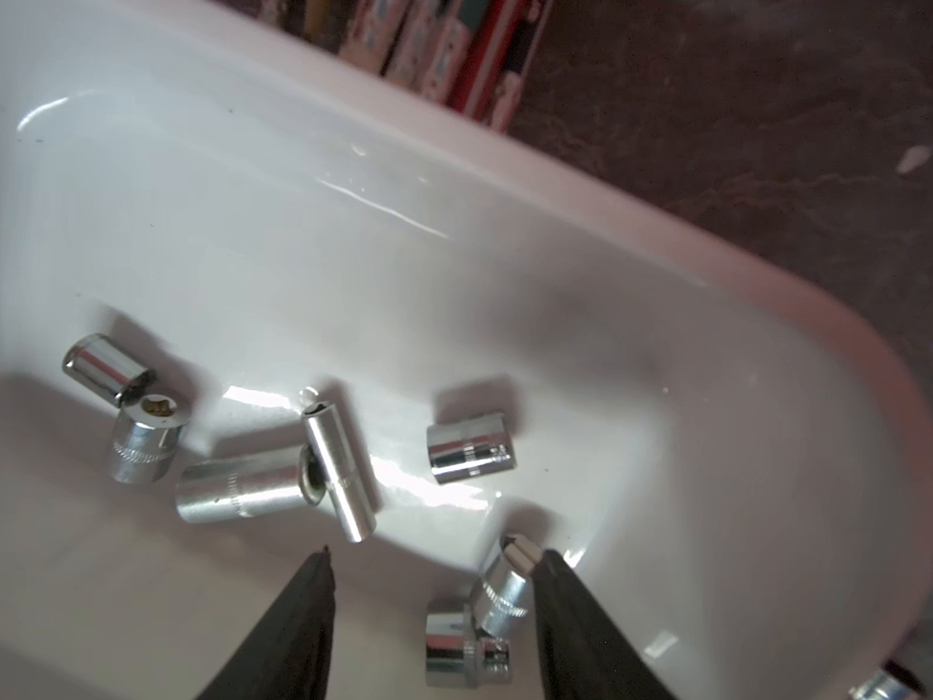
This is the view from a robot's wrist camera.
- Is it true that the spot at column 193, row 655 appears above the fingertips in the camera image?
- no
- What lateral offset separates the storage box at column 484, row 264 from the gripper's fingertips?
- 0.6 inches to the right
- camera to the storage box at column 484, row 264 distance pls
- roughly 4.8 inches
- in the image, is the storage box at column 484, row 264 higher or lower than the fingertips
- higher
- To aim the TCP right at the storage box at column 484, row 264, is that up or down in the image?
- up
